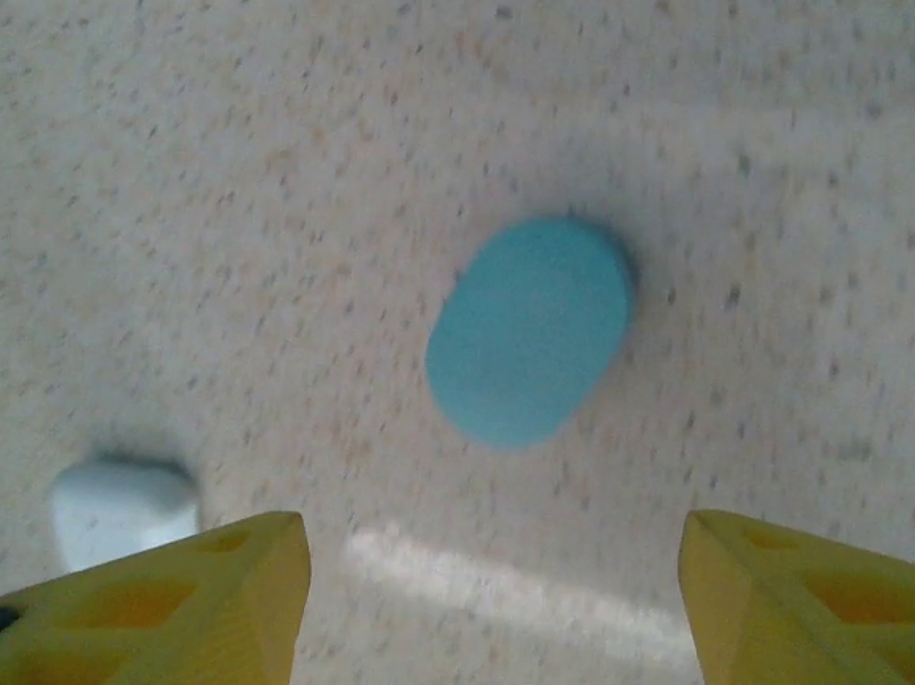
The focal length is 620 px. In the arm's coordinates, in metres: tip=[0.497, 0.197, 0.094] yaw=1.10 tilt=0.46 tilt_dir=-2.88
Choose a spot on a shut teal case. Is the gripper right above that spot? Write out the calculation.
Shut teal case: at (529, 331)
Going straight down, the gripper lands at: (567, 429)
Error right in the picture ≈ -0.010 m
Error up in the picture ≈ 0.023 m
Picture right, in the arm's axes = (cos(yaw), sin(yaw)) = (cos(1.10), sin(1.10)) = (0.454, 0.891)
Picture up, in the arm's axes = (-sin(yaw), cos(yaw)) = (-0.891, 0.454)
Move = error right * picture right + error up * picture up = -0.010 * (0.454, 0.891) + 0.023 * (-0.891, 0.454) = (-0.025, 0.002) m
Goal = tip + move = (0.497, 0.197) + (-0.025, 0.002) = (0.472, 0.199) m
Distance to move = sqrt((-0.025)^2 + 0.002^2) = 0.025 m
Lined up (within 0.02 m)? 0.025 >= 0.02, so no
